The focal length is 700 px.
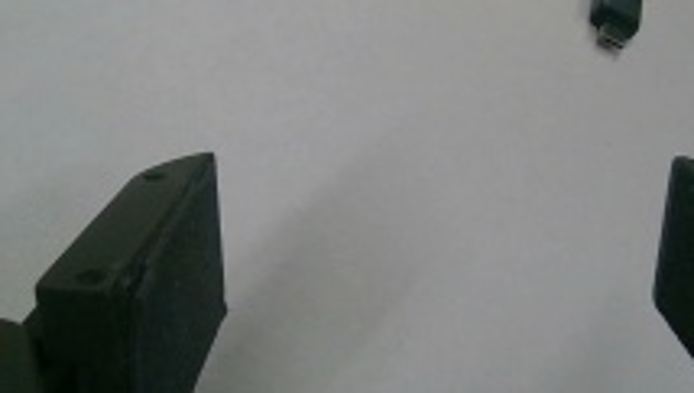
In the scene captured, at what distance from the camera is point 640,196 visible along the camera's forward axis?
0.184 metres

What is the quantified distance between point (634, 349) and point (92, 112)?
132mm

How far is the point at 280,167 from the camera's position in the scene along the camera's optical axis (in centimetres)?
15.5

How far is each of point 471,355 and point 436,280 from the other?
18 millimetres

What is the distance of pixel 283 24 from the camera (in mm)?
174

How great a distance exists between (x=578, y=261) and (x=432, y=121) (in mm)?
49

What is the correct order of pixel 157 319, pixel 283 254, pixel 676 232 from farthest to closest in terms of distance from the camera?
1. pixel 283 254
2. pixel 676 232
3. pixel 157 319

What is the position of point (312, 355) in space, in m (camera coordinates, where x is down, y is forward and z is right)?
(0.031, 0.138, -0.007)

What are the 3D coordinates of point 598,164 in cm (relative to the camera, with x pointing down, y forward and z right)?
(-0.9, 18.5, 6.7)

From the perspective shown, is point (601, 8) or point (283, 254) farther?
point (601, 8)

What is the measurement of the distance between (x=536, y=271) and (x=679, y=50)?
10.4 cm

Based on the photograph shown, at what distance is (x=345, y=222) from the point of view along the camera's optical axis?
154mm

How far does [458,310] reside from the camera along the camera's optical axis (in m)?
0.152

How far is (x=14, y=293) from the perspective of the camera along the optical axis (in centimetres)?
12.7

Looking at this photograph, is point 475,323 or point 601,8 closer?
point 475,323

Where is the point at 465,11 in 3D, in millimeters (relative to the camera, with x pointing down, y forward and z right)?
(-52, 196, 33)

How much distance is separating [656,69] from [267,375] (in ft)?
0.499

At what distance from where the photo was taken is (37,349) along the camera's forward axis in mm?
71

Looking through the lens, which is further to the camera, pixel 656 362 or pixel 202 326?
pixel 656 362

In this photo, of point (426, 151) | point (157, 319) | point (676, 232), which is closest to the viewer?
point (157, 319)

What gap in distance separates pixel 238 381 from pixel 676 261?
3.11 inches

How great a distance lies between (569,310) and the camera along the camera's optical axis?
0.161 meters

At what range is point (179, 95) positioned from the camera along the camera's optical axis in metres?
0.156
